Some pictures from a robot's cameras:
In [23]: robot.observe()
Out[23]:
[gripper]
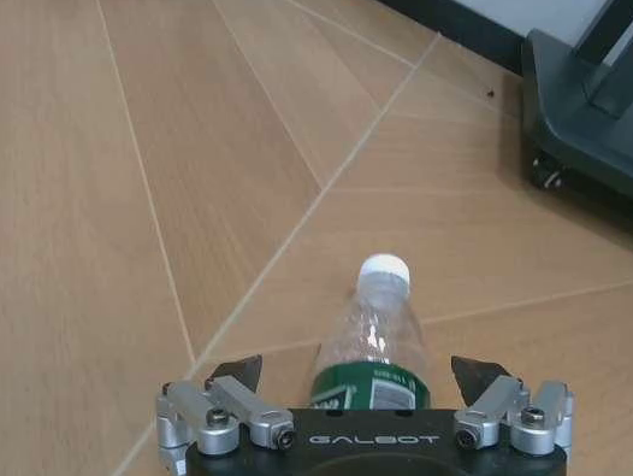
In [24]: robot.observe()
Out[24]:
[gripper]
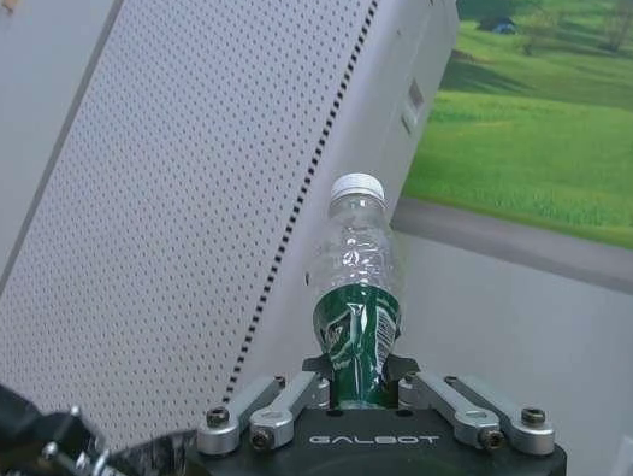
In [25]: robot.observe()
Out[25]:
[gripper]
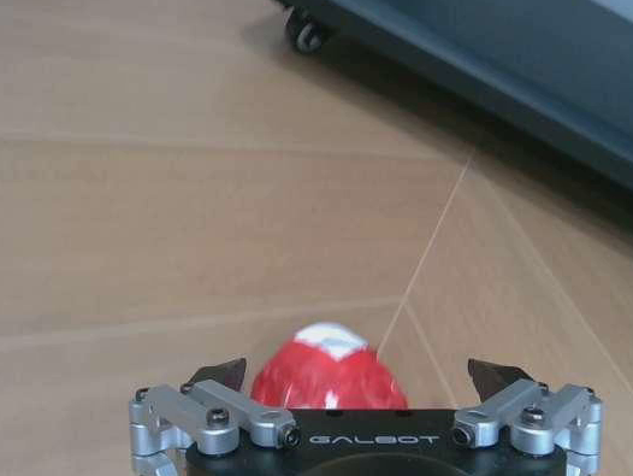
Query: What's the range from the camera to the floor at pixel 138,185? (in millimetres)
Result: 270 mm.
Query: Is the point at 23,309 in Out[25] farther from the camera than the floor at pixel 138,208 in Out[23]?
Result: Nope.
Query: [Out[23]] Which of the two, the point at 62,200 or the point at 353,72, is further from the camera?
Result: The point at 353,72.
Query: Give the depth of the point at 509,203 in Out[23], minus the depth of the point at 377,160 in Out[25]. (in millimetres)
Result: 152 mm.
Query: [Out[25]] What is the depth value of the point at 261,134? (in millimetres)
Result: 332 mm.
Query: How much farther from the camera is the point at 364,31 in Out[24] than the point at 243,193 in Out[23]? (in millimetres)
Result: 288 mm.
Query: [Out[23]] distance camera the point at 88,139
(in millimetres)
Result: 350 mm.
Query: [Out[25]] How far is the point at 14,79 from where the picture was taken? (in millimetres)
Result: 301 mm.
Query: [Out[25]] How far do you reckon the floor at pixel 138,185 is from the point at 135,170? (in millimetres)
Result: 12 mm.
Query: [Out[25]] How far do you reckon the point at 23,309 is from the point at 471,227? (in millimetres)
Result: 266 mm.
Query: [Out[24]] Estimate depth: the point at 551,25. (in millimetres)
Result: 1066 mm.
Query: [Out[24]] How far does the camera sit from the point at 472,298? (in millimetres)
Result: 996 mm.
